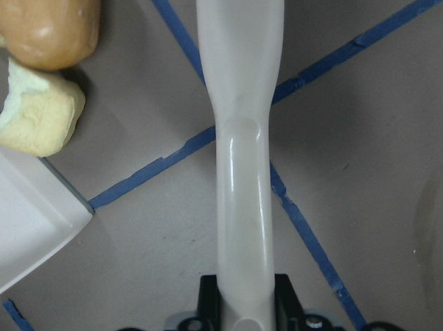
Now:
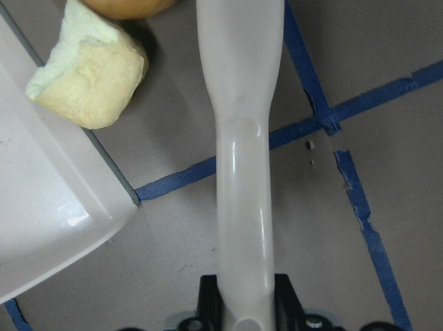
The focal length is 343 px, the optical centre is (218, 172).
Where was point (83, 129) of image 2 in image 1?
[38, 158]
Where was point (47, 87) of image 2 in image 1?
[2, 130]
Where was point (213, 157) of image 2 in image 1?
[150, 163]
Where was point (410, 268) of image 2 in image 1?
[328, 229]
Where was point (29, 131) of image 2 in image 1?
out of view
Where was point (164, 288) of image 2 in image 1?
[128, 279]
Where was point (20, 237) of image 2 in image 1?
[1, 254]
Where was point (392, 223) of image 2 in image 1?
[306, 195]
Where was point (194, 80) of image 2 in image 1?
[124, 103]
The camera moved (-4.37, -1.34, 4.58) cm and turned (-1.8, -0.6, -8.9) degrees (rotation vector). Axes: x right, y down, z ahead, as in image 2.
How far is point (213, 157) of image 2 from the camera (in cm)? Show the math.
Same point in image 1: (150, 163)
Lens distortion: small
Without the rotation = (150, 163) rotated by (1.8, 0.6, 8.9) degrees = (157, 142)
Disparity in x = 157 - 213 = -56 px
Pixels from centre = 157 - 218 = -61 px
Depth = (focal length * move right - pixels from centre * move ahead) / disparity = (343 * (-4.37) - (-61) * 4.58) / (-56) = (-1498.91 - (-279.38)) / (-56) = -1219.53 / (-56) = 21.8 cm
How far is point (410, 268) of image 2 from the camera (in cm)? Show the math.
Same point in image 1: (328, 229)
Lens distortion: small
Without the rotation = (328, 229) rotated by (1.8, 0.6, 8.9) degrees = (322, 235)
Disparity in x = 322 - 410 = -88 px
Pixels from centre = 322 - 218 = 104 px
Depth = (focal length * move right - pixels from centre * move ahead) / disparity = (343 * (-4.37) - 104 * 4.58) / (-88) = (-1498.91 - 476.32) / (-88) = -1975.23 / (-88) = 22.4 cm
